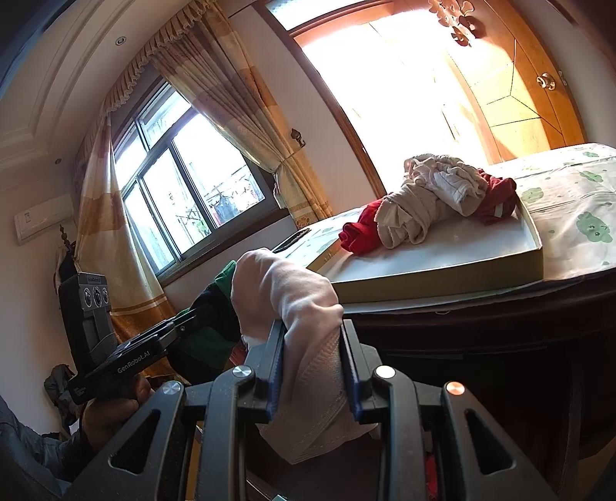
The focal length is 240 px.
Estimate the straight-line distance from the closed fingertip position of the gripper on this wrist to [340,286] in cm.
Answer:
13.1

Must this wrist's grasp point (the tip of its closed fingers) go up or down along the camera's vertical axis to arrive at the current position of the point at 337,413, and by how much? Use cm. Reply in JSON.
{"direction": "down", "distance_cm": 2.7}

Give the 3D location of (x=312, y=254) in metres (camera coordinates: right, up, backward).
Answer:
(0.003, 0.026, -0.547)

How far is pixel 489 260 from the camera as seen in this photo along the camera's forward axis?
5.59 inches

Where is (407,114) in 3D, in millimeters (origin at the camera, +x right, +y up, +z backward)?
(1183, 1856, -2290)

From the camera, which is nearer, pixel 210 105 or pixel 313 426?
pixel 313 426

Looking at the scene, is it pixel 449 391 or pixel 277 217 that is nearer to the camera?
pixel 449 391

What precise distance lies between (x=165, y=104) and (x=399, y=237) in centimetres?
220.3

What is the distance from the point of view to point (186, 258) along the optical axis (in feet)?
6.14

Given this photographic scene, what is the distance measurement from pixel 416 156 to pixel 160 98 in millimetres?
2233

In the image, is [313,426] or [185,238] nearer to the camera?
[313,426]

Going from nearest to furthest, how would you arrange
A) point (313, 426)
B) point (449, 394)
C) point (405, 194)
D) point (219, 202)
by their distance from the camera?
point (449, 394)
point (313, 426)
point (405, 194)
point (219, 202)

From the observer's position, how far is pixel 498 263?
0.452 feet

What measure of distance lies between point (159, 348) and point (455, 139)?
320.8 centimetres

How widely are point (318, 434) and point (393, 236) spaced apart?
0.29 m

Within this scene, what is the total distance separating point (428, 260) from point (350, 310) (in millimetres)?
111

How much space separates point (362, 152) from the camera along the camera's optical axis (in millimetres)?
1203

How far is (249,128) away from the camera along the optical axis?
1169 mm

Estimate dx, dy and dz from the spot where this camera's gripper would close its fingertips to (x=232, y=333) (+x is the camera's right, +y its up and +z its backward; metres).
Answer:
(-0.077, -0.029, -0.084)

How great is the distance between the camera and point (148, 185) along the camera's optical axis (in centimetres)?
171.3

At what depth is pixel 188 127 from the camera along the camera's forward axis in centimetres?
140.8

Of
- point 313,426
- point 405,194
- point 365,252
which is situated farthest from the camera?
point 365,252

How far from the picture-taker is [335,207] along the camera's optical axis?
4.451 feet

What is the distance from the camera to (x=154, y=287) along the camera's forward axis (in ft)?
5.79

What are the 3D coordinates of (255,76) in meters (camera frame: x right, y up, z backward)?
(-0.335, 1.143, -1.058)

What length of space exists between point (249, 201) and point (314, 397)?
1.61 m

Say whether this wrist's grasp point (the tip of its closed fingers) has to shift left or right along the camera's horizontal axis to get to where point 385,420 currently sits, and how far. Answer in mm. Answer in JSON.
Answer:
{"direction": "right", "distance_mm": 23}
